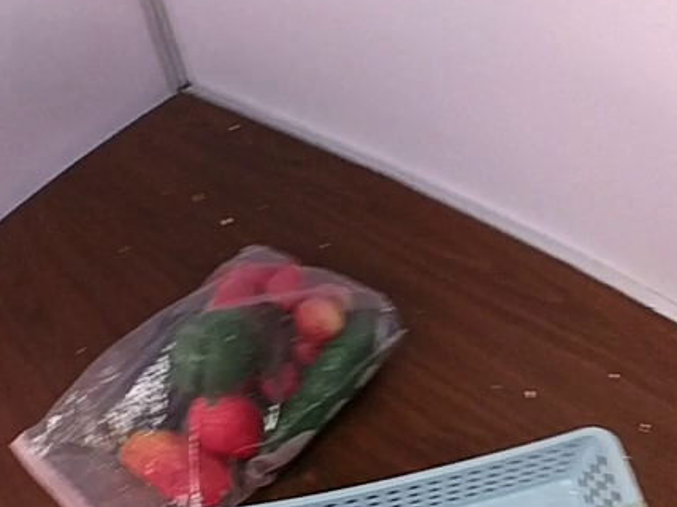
<question>Depth reading at the surface at 443,62, in cm?</question>
<answer>54.2 centimetres.</answer>
<question>How far back from the lens is the surface at 195,127, in cm?</question>
<answer>83.0 centimetres.</answer>
<question>Which object, the surface at 230,325 or the surface at 482,257, has more distance to the camera?</question>
<answer>The surface at 482,257.</answer>
<question>The surface at 360,214 and the surface at 373,339: which one is nearer to the camera?</question>
<answer>The surface at 373,339.</answer>
